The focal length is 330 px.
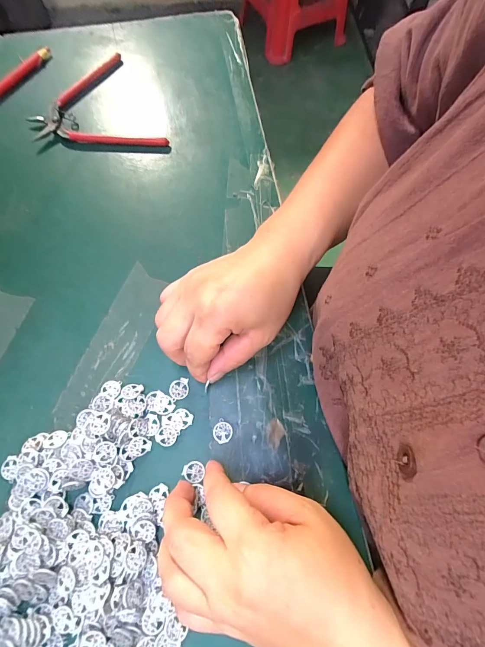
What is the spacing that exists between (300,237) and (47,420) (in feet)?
0.778

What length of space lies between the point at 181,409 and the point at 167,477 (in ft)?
0.161

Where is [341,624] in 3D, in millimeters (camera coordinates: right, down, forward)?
(46, 141, 153)

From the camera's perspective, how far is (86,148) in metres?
0.338

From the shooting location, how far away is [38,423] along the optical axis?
254 millimetres

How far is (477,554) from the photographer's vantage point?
4.86 inches

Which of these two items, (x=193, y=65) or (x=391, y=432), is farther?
(x=193, y=65)

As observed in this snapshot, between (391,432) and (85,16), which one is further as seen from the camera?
(85,16)

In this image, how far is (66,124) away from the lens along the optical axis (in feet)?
1.136

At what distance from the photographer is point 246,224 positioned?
1.029 ft

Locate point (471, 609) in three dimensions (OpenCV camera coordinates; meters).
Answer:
(0.087, 0.109, 0.124)

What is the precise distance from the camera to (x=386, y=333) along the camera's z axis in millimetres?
165

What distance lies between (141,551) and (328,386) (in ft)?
0.545

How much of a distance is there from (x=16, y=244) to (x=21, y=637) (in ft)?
0.975

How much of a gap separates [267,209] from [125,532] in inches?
11.44

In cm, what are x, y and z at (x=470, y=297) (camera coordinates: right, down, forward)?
(9.6, -1.1, 13.7)

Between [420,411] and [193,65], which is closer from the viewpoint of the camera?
[420,411]

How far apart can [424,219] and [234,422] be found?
0.606 ft

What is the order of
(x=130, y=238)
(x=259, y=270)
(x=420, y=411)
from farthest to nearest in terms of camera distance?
(x=130, y=238)
(x=259, y=270)
(x=420, y=411)

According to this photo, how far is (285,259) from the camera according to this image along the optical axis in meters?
0.222

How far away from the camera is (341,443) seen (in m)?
0.240

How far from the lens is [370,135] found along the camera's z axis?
0.255 m

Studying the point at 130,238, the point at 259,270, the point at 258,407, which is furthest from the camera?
the point at 130,238
